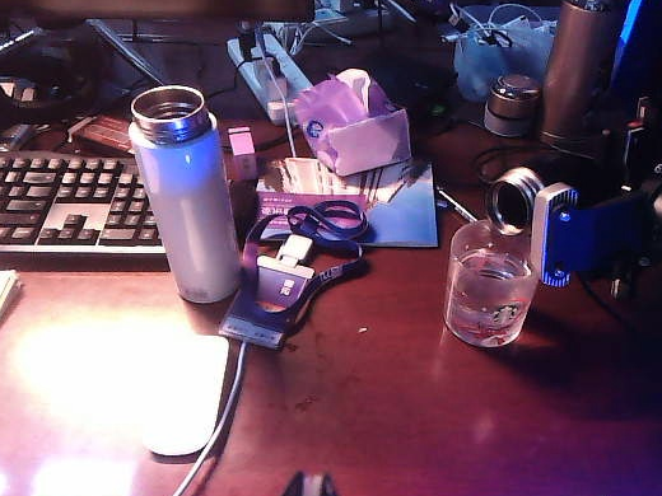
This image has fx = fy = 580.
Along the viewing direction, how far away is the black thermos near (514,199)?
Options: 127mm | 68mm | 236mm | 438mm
438mm
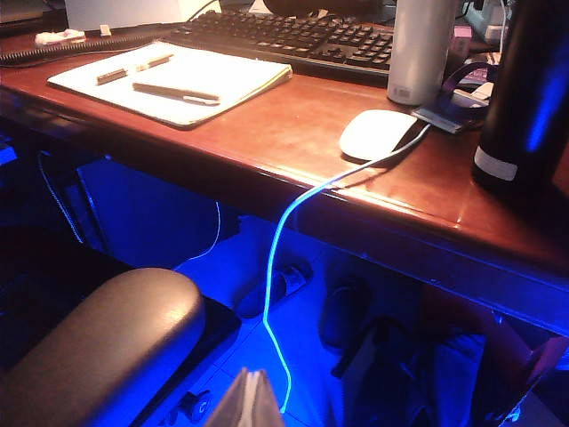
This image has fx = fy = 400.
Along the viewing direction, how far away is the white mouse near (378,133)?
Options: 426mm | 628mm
426mm
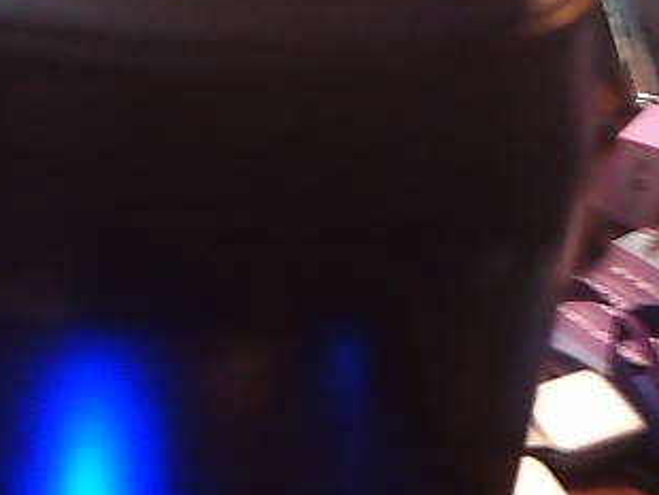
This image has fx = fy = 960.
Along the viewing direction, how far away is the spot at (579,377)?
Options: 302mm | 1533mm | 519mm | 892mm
302mm
